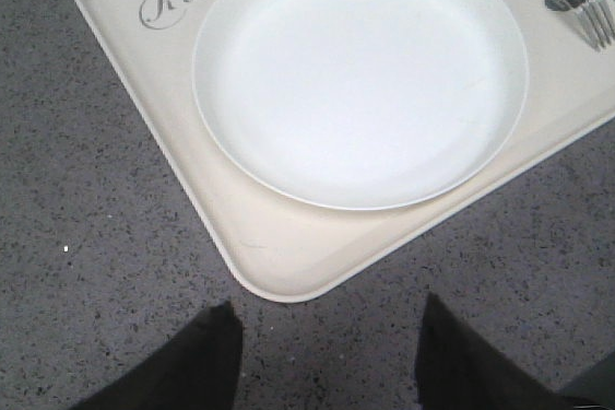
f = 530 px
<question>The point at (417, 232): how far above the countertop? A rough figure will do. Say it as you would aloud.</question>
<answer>Zero centimetres.</answer>
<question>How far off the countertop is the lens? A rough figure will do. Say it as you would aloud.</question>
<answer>Twenty-six centimetres.</answer>
